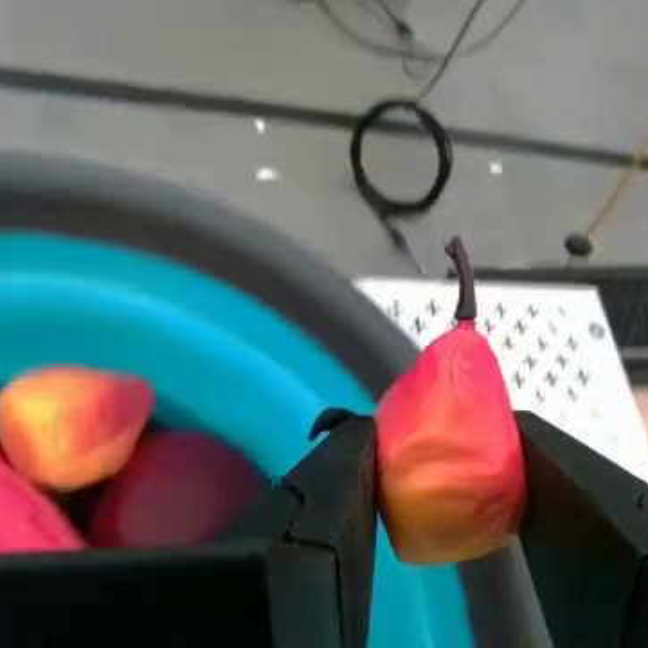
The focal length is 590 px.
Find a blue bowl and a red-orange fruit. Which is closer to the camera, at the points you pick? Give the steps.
Blue bowl: pixel (26, 306), depth ≈ 13.6 cm
Red-orange fruit: pixel (445, 441), depth ≈ 9.1 cm
Depths: 9.1 < 13.6
Answer: red-orange fruit
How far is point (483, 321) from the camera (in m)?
0.242
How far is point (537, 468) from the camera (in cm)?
8.8
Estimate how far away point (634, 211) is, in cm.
194.1
